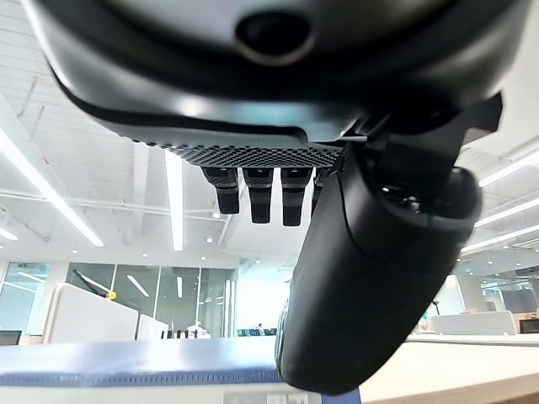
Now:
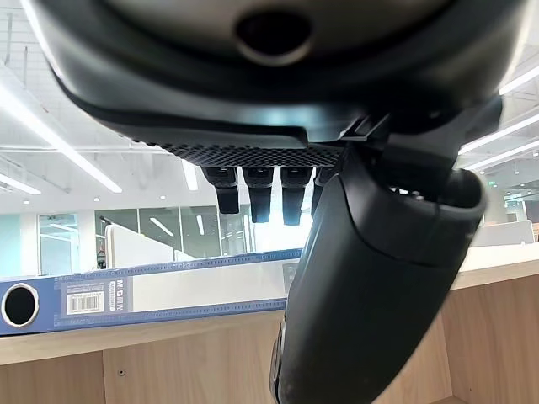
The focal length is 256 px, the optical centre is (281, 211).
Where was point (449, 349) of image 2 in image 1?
out of view
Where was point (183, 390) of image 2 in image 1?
out of view
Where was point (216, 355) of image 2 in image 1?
out of view
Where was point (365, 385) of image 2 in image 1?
on the gripper
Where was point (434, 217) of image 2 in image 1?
on the gripper
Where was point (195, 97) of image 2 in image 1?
on the gripper
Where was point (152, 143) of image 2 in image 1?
on the gripper
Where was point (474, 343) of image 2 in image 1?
out of view
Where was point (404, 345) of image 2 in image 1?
on the gripper
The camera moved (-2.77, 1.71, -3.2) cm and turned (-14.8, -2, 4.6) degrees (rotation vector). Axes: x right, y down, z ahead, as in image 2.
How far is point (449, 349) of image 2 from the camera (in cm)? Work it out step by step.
In image 1: out of view, so can't triangulate
Depth ≈ 51.8 cm
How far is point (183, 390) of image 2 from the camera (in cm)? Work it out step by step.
In image 1: out of view, so can't triangulate
Depth ≈ 42.8 cm
